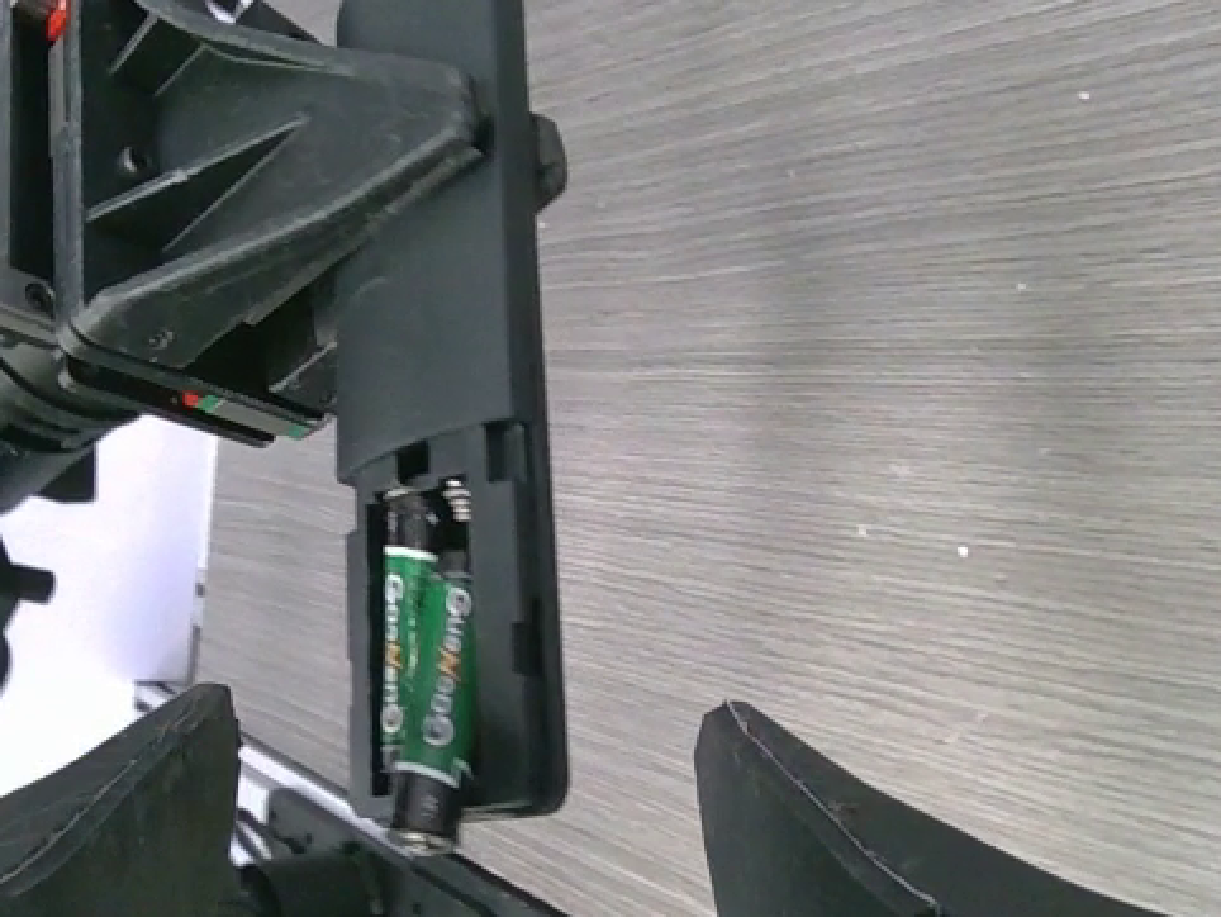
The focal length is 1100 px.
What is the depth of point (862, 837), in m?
0.094
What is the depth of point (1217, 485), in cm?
27.8
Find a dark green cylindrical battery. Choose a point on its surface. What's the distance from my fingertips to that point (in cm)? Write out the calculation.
Where the fingertips would meet: pixel (465, 726), depth ≈ 14.9 cm
Dark green cylindrical battery: pixel (431, 768), depth ≈ 15.0 cm
Forward = object depth - fingertip depth = 15.0 - 14.9 = 0.1 cm
Right of the fingertips ≈ -0.5 cm
Down from the fingertips ≈ 0.6 cm
Straight-line distance = sqrt(forward^2 + right^2 + down^2) = sqrt(0.1^2 + (-0.5)^2 + 0.6^2) = 0.8 cm
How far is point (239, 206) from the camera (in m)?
0.192
